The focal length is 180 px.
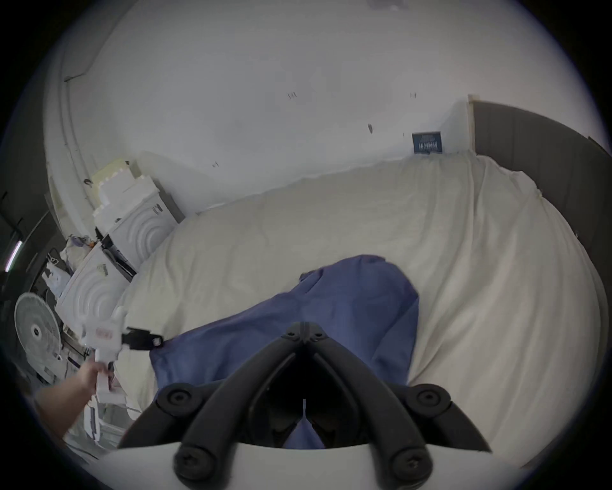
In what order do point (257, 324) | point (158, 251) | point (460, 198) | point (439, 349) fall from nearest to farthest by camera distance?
1. point (439, 349)
2. point (257, 324)
3. point (460, 198)
4. point (158, 251)

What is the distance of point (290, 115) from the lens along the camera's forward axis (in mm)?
797

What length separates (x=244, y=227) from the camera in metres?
0.680

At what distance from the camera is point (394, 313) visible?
256 mm

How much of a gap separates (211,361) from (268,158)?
102.1 centimetres

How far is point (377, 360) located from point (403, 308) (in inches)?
3.79

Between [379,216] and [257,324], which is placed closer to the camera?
[257,324]

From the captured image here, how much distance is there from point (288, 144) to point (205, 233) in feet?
2.119

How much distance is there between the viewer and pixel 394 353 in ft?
0.669

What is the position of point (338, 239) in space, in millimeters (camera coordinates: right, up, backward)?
(81, 14, -444)

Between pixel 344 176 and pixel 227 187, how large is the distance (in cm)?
82.4

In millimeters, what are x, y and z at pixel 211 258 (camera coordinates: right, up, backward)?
(-337, -47, -588)

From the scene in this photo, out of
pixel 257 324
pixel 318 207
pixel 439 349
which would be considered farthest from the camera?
pixel 318 207

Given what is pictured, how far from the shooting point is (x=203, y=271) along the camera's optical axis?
1.779 ft

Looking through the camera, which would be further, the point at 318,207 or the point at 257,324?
the point at 318,207

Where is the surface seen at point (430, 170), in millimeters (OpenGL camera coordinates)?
(497, 300, -574)

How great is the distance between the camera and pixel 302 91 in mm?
700

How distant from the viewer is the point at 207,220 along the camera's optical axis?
0.922 m

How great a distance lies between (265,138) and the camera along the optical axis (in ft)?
2.956

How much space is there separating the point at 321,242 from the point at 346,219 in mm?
108

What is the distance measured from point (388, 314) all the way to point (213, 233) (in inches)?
30.10

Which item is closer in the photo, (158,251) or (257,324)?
(257,324)

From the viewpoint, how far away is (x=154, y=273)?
685 mm
